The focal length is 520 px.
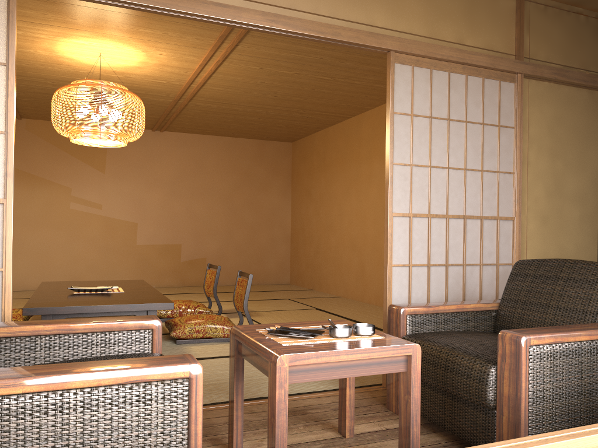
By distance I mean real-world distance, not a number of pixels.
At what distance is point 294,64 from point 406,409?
386 centimetres

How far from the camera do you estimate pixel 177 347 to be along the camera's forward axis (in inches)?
155

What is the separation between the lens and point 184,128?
8048 millimetres

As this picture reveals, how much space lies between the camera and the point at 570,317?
232 centimetres

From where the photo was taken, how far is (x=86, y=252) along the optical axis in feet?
25.7

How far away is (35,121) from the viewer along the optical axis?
24.8 ft

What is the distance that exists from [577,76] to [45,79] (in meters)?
5.07

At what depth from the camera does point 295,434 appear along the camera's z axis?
2.26 m

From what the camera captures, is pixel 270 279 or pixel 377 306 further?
pixel 270 279

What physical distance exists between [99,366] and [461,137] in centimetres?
403

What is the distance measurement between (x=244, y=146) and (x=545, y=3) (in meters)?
5.89

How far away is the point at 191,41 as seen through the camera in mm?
4382

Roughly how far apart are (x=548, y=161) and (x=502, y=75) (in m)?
0.69

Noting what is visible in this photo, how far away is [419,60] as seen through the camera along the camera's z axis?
3063mm

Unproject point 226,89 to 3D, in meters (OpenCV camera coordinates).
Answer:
(-0.81, -1.63, 5.83)

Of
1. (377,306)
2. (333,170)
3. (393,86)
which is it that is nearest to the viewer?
(393,86)

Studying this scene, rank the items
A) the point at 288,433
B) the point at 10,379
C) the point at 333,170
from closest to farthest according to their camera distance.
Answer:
1. the point at 10,379
2. the point at 288,433
3. the point at 333,170

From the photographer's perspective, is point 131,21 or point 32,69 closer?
point 131,21

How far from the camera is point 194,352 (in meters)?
3.80

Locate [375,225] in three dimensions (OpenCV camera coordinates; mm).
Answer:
(967, -112, 6518)

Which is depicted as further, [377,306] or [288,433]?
[377,306]

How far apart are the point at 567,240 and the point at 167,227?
6164 millimetres

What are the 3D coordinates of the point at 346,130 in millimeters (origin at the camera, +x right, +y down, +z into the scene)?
(668, -1453, 7267)
